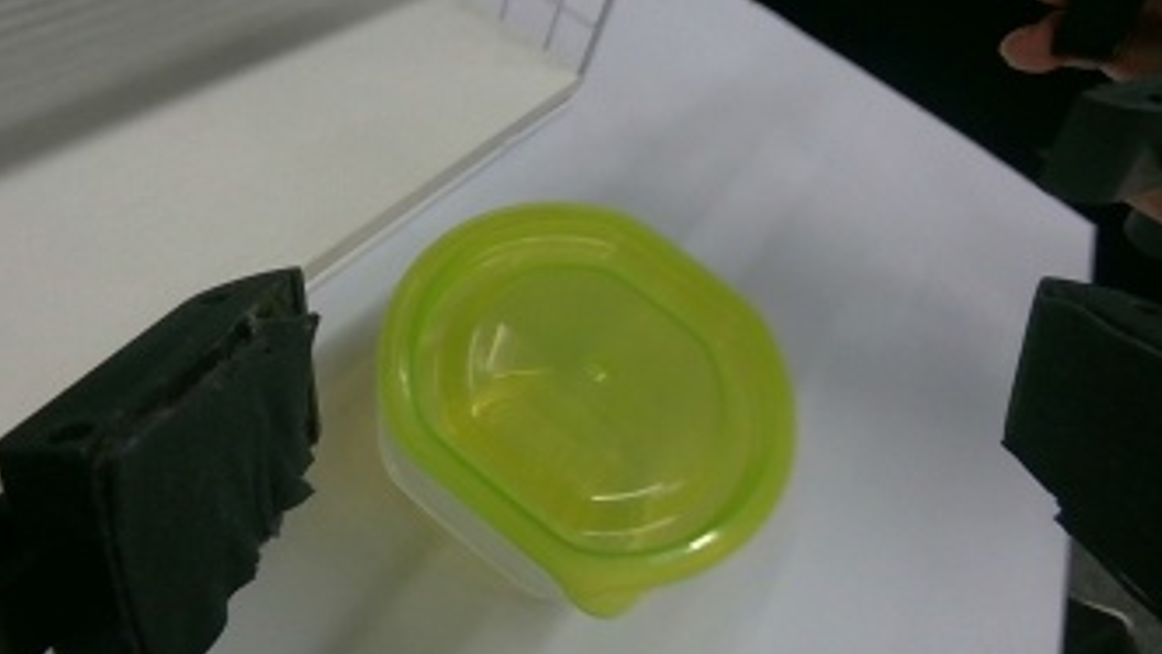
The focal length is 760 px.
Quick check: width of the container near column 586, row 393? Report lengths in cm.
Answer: about 9.9 cm
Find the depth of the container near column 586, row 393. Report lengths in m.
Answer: about 0.184 m
